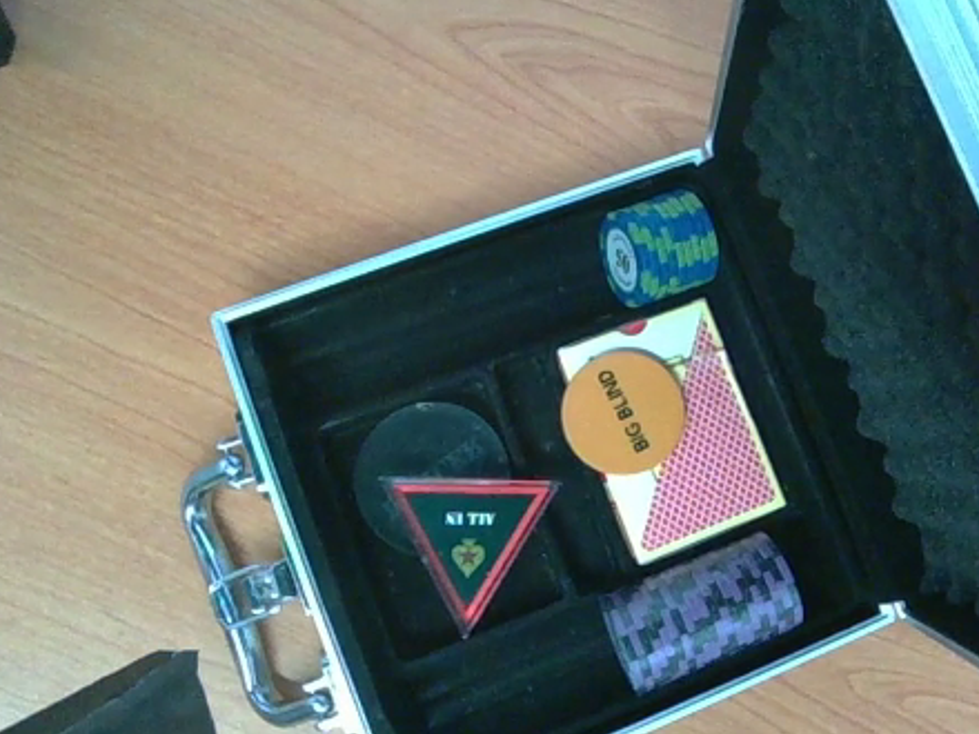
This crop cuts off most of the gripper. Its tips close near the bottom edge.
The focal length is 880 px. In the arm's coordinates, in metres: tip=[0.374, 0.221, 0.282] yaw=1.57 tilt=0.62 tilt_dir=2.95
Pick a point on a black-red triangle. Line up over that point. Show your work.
Black-red triangle: at (470, 526)
Where the gripper would land: (534, 577)
Offset right in the image ≈ -0.025 m
Offset up in the image ≈ 0.020 m
Image right, in the arm's axes = (cos(yaw), sin(yaw)) = (cos(1.57), sin(1.57)) = (0.001, 1.000)
Image up, in the arm's axes = (-sin(yaw), cos(yaw)) = (-1.000, 0.001)
Move = offset right * image right + offset up * image up = -0.025 * (0.001, 1.000) + 0.020 * (-1.000, 0.001) = (-0.020, -0.025) m
Target = tip + move = (0.374, 0.221) + (-0.020, -0.025) = (0.354, 0.196) m
Length of the move = sqrt((-0.020)^2 + (-0.025)^2) = 0.032 m
Lined up before moving (within 0.02 m)? 0.032 >= 0.02, so no
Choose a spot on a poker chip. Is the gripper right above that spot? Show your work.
Poker chip: at (659, 245)
Where the gripper would land: (534, 577)
Offset right in the image ≈ 0.045 m
Offset up in the image ≈ 0.128 m
Image right, in the arm's axes = (cos(yaw), sin(yaw)) = (cos(1.57), sin(1.57)) = (0.001, 1.000)
Image up, in the arm's axes = (-sin(yaw), cos(yaw)) = (-1.000, 0.001)
Move = offset right * image right + offset up * image up = 0.045 * (0.001, 1.000) + 0.128 * (-1.000, 0.001) = (-0.128, 0.045) m
Target = tip + move = (0.374, 0.221) + (-0.128, 0.045) = (0.246, 0.266) m
Length of the move = sqrt((-0.128)^2 + 0.045^2) = 0.136 m
Lined up (within 0.02 m)? 0.136 >= 0.02, so no
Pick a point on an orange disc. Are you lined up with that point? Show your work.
Orange disc: at (624, 408)
Where the gripper would land: (534, 577)
Offset right in the image ≈ 0.033 m
Offset up in the image ≈ 0.066 m
Image right, in the arm's axes = (cos(yaw), sin(yaw)) = (cos(1.57), sin(1.57)) = (0.001, 1.000)
Image up, in the arm's axes = (-sin(yaw), cos(yaw)) = (-1.000, 0.001)
Move = offset right * image right + offset up * image up = 0.033 * (0.001, 1.000) + 0.066 * (-1.000, 0.001) = (-0.066, 0.033) m
Target = tip + move = (0.374, 0.221) + (-0.066, 0.033) = (0.308, 0.254) m
Length of the move = sqrt((-0.066)^2 + 0.033^2) = 0.074 m
Lined up (within 0.02 m)? 0.074 >= 0.02, so no
